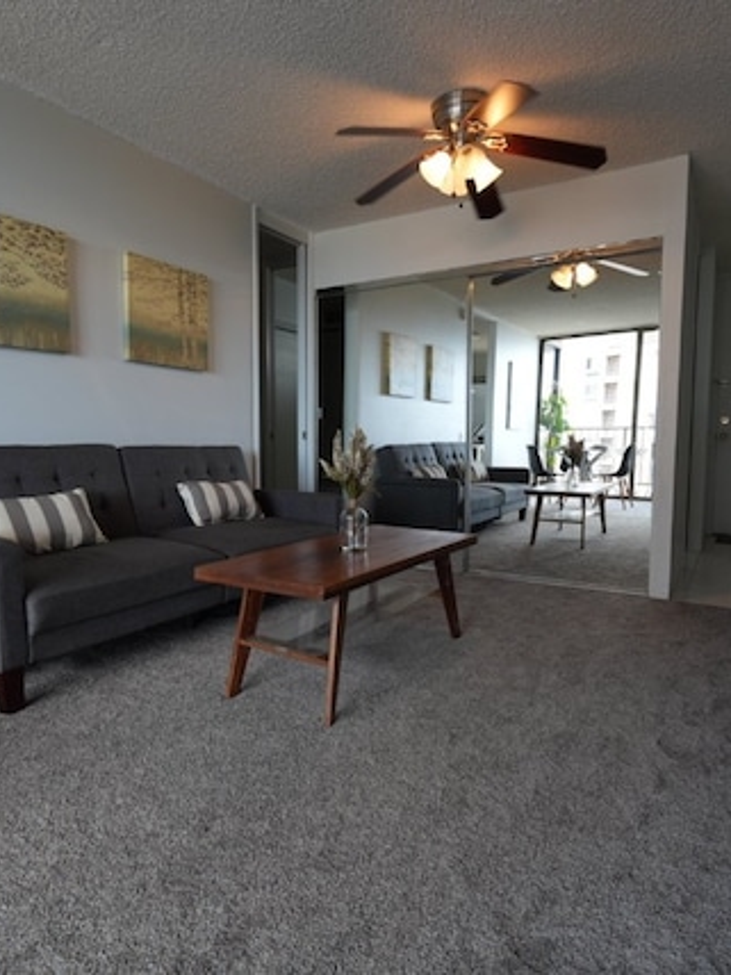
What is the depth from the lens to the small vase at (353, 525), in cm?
256.1
